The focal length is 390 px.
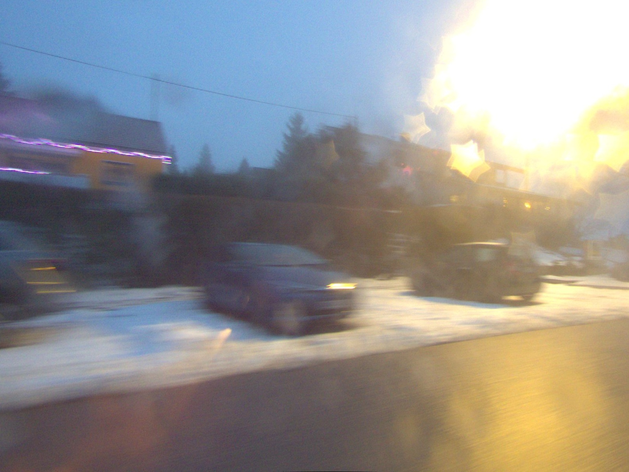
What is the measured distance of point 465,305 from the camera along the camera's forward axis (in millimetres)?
8117

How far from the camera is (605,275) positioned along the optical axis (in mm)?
17466

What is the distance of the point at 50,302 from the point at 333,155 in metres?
14.7

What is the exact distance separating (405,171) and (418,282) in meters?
22.7

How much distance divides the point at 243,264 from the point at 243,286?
367mm

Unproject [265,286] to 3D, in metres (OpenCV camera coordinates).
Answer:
(-0.76, 0.76, 6.09)

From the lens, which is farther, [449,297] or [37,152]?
[37,152]

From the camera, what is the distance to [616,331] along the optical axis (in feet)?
20.5

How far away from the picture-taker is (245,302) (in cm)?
677

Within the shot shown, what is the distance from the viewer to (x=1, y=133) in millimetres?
20330

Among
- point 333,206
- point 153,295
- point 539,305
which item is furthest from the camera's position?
point 333,206

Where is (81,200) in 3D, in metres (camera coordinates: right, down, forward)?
(-5.25, -0.77, 9.03)

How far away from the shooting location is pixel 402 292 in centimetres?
1057

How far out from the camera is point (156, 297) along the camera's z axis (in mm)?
9368

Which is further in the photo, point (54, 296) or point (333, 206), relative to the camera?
point (333, 206)

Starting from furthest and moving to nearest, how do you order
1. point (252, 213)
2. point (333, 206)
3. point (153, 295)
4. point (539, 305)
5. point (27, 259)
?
point (333, 206) → point (252, 213) → point (153, 295) → point (539, 305) → point (27, 259)

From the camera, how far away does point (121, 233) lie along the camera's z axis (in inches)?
371

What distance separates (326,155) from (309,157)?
1150 millimetres

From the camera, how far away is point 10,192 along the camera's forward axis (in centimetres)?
838

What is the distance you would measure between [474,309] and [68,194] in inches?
360

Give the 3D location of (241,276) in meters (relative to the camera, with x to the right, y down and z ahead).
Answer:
(-1.25, 0.67, 6.76)

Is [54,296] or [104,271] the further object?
[104,271]

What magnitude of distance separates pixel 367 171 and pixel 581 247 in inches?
483
